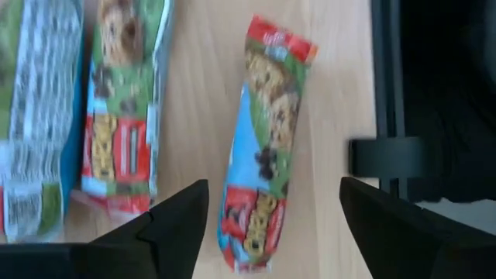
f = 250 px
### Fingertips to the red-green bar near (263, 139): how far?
24mm away.

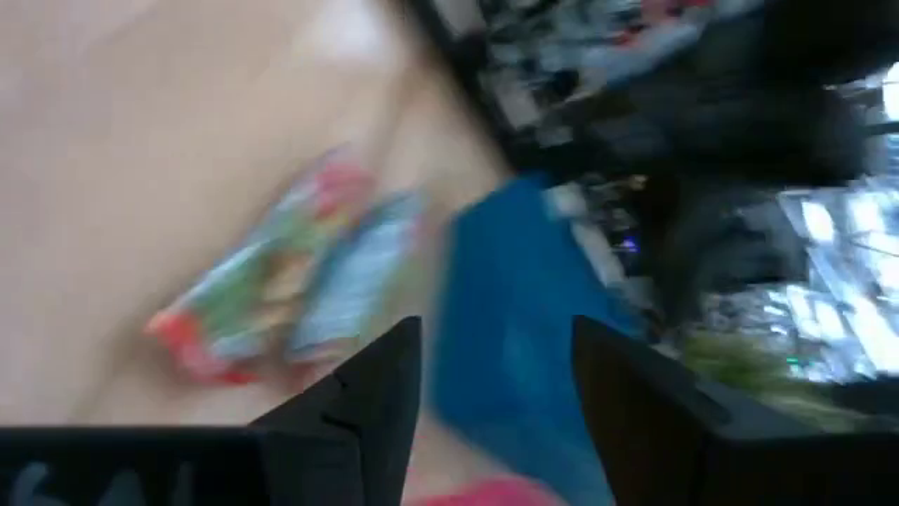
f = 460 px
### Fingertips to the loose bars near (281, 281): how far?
101mm away.

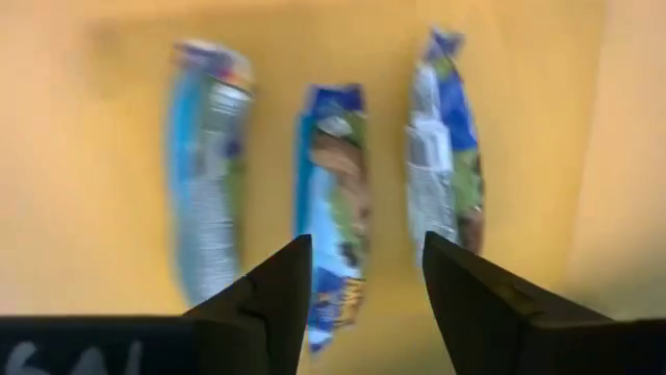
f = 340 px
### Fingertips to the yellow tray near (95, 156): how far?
134mm away.

